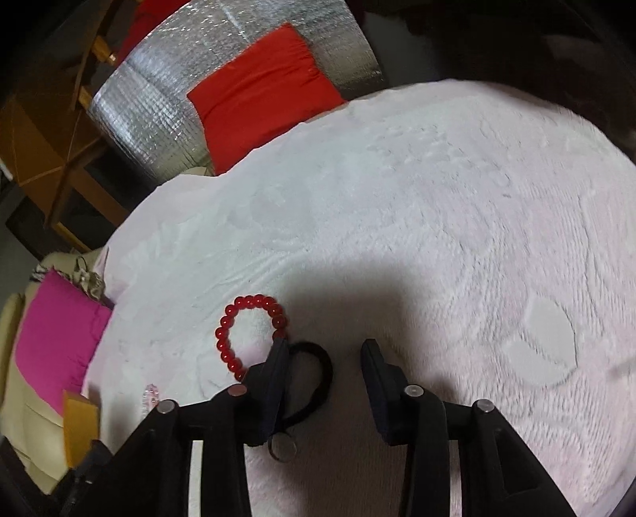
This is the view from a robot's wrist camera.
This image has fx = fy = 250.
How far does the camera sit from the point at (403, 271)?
roughly 140 millimetres

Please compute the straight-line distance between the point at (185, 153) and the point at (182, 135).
roughly 81 millimetres

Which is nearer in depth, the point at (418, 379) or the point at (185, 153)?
the point at (418, 379)

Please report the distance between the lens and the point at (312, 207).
roughly 214 millimetres

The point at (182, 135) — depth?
roughly 695 millimetres

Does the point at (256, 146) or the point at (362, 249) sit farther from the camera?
the point at (256, 146)

